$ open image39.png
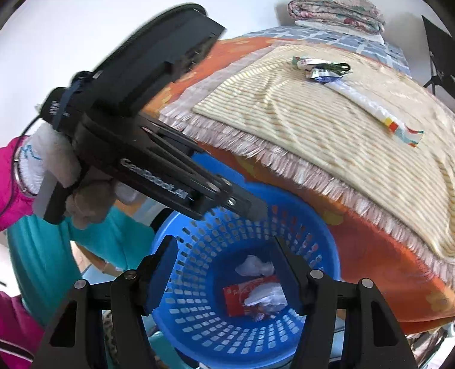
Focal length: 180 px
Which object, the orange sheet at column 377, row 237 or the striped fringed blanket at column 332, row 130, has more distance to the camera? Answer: My answer is the striped fringed blanket.
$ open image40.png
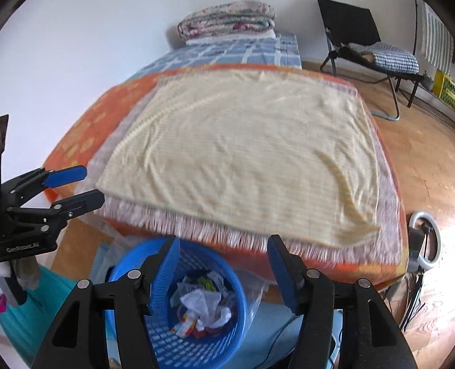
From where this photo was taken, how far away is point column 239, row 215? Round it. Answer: Maybe 10 inches.
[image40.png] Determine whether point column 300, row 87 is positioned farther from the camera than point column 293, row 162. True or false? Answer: true
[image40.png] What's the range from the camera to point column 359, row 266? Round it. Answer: Roughly 7 inches from the viewpoint.
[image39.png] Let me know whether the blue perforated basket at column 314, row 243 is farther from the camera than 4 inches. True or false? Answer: true
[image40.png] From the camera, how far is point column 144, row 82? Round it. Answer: Maybe 26 inches.
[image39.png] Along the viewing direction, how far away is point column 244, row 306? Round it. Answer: Looks like 14 inches.
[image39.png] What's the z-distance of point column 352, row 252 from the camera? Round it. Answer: Around 7 inches.
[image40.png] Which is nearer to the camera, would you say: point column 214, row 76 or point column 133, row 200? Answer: Point column 133, row 200, it seems.
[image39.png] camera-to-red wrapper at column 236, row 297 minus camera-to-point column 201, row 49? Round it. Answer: I'd say 11 inches.
